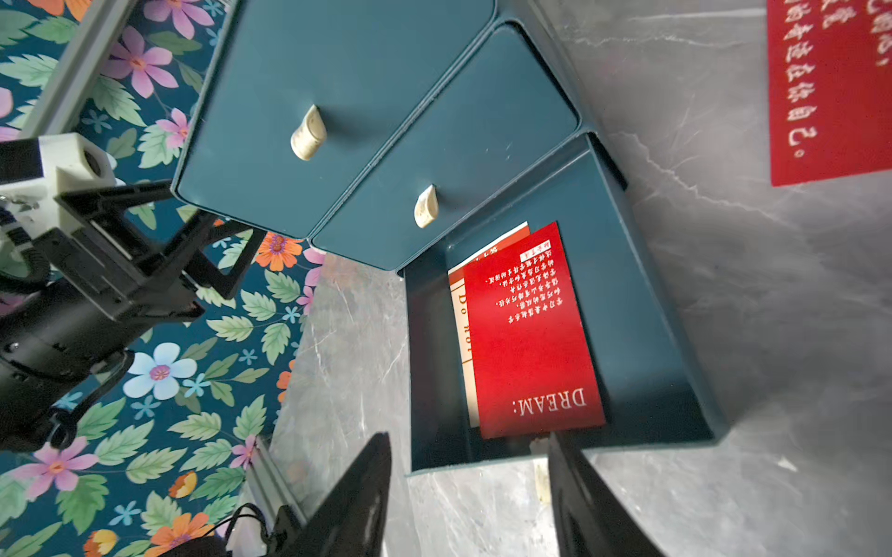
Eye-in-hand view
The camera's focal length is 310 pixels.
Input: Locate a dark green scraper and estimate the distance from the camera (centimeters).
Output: There isn't a dark green scraper in this view.
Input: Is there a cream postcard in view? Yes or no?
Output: yes
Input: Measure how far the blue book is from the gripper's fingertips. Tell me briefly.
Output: I can't tell, because I don't see any blue book.
